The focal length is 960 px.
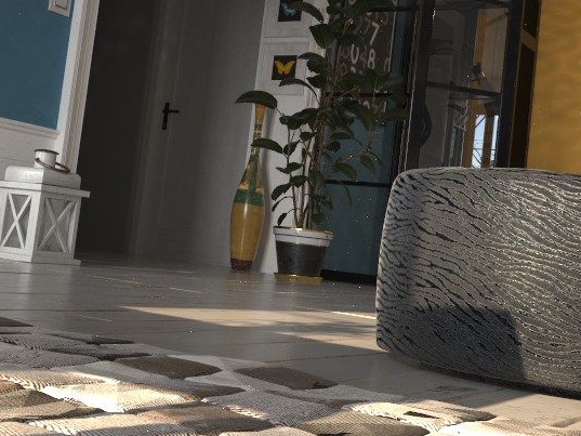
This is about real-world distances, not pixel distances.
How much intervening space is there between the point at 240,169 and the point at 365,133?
1140 millimetres

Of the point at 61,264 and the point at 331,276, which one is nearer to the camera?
the point at 61,264

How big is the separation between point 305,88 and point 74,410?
551 centimetres

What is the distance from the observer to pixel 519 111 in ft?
26.3

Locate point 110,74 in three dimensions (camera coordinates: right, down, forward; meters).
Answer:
(-1.40, -1.13, 7.50)

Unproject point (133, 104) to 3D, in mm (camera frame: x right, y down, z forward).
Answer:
(-1199, -872, 7348)

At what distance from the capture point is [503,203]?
1.45 m

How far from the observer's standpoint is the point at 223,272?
546 centimetres

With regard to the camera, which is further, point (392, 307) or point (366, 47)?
point (366, 47)

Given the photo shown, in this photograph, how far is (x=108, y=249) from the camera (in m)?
7.34

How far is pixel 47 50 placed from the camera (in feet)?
14.4

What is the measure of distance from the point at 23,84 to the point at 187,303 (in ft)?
6.89

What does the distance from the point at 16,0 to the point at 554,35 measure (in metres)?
5.40

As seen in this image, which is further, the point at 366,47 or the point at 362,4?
the point at 366,47

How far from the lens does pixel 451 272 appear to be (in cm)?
149

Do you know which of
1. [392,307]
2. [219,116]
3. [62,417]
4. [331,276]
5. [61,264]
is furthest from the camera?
[219,116]

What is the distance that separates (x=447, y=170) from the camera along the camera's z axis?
155cm

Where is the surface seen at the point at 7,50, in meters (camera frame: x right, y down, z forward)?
(-1.23, -0.73, 4.19)

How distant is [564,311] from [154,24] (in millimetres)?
6313

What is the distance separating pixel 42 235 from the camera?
4.05m

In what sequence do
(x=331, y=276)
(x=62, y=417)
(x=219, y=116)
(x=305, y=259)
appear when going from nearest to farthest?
(x=62, y=417) < (x=305, y=259) < (x=331, y=276) < (x=219, y=116)

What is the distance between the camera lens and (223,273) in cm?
527

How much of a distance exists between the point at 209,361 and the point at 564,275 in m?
0.55
